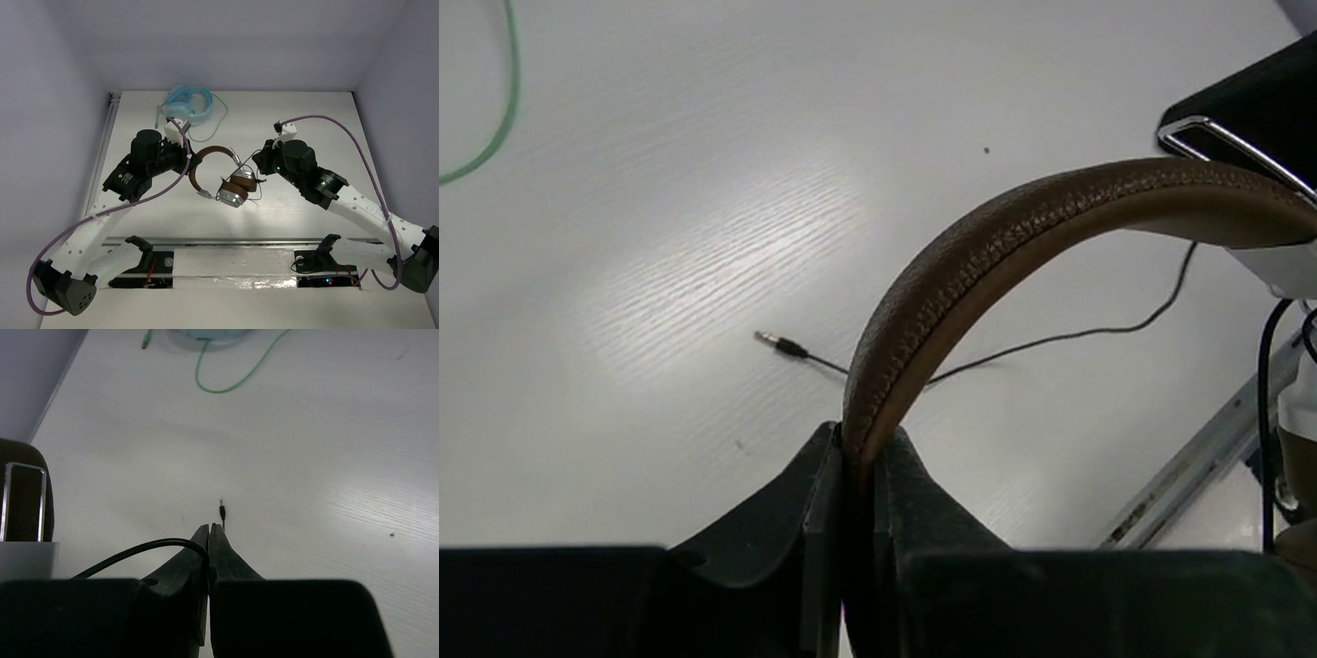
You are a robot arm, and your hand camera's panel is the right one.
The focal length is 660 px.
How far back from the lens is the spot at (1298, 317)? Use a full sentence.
In this image, the depth of the spot at (1298, 317) is roughly 0.553 m.
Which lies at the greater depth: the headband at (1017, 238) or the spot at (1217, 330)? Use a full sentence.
Out of the headband at (1017, 238) and the spot at (1217, 330), the one further from the camera is the spot at (1217, 330).
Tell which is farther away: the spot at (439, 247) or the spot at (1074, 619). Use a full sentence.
Of the spot at (439, 247) and the spot at (1074, 619), the one with the larger depth is the spot at (439, 247).
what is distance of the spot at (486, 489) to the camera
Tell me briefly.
The depth of the spot at (486, 489) is 0.333 m.
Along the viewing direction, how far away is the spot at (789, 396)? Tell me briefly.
The spot at (789, 396) is at a depth of 0.397 m.
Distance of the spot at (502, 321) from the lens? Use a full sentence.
The distance between the lens and the spot at (502, 321) is 0.357 m.
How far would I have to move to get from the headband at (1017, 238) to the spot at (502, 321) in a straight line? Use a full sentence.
Between the headband at (1017, 238) and the spot at (502, 321), the distance is 0.330 m.
